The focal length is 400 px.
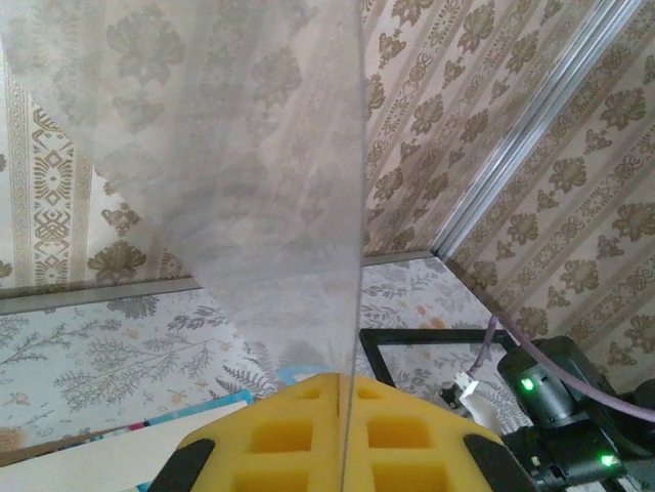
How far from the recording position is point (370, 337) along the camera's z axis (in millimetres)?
616

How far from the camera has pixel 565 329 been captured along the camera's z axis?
2.544 feet

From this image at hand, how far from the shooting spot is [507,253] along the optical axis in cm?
85.7

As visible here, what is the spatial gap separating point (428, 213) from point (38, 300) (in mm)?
687

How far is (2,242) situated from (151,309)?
16.9cm

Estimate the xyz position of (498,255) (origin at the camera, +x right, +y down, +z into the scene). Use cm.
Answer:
(36.8, 2.0, 87.2)

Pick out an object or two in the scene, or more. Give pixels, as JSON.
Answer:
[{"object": "clear sheet", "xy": [225, 154]}]

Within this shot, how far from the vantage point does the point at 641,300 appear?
26.70 inches

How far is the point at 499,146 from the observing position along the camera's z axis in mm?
815

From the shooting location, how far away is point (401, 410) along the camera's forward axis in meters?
0.072

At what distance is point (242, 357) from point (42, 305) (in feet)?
0.772

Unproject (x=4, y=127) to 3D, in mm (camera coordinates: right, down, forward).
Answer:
(-287, -104, 346)

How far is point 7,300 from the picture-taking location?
44.4cm

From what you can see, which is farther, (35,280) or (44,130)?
(35,280)

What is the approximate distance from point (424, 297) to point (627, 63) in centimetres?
53.3

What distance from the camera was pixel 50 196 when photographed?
16.02 inches

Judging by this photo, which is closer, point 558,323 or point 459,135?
point 459,135

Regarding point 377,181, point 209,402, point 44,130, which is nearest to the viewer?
point 44,130
